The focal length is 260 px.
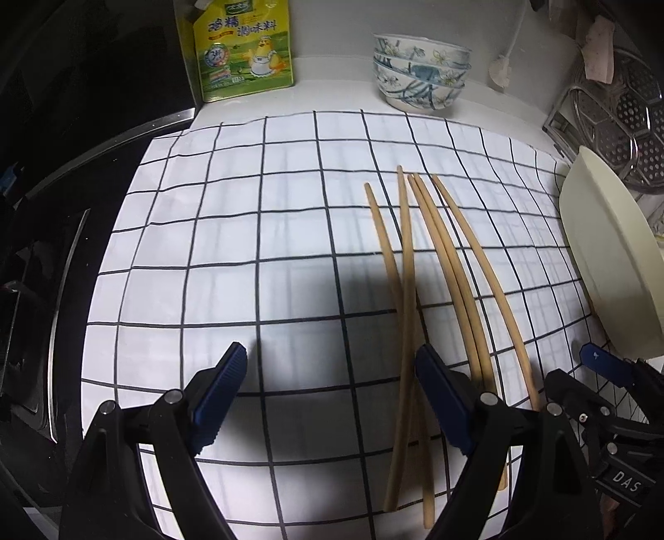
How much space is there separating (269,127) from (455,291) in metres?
0.206

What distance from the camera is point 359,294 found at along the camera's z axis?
14.6 cm

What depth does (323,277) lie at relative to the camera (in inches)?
5.85

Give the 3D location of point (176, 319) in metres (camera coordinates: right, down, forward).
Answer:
(-0.091, 0.024, 0.129)

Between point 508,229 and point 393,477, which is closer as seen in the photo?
point 393,477

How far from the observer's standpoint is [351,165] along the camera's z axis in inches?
7.58

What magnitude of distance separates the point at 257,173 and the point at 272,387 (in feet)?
0.503

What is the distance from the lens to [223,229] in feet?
0.519

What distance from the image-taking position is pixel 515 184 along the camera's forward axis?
8.32 inches

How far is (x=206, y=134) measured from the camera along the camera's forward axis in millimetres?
194

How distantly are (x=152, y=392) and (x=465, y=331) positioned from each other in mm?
188

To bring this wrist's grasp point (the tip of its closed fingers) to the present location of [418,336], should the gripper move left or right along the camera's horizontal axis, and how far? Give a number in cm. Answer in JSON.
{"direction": "right", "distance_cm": 5.0}

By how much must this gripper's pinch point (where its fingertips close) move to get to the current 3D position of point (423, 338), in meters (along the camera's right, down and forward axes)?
(0.053, -0.001, 0.006)

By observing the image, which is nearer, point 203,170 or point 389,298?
point 389,298

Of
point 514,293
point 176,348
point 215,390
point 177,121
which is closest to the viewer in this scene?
point 215,390

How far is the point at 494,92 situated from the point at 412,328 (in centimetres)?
46.9

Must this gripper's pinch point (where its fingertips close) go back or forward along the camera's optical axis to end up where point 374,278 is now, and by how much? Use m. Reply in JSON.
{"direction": "forward", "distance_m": 0.020}

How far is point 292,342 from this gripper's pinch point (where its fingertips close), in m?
0.020

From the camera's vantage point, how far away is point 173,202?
165 millimetres

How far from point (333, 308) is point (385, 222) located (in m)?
0.073

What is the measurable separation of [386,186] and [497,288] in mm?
113

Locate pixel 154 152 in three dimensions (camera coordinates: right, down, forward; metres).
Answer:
(-0.173, -0.123, 0.180)

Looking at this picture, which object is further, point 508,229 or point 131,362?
point 508,229

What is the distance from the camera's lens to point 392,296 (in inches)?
5.78

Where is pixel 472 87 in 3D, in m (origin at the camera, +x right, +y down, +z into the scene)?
(0.243, -0.330, 0.293)

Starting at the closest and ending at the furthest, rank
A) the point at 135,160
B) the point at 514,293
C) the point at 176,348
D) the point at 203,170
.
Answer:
1. the point at 176,348
2. the point at 514,293
3. the point at 203,170
4. the point at 135,160

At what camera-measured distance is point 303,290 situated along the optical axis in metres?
0.144
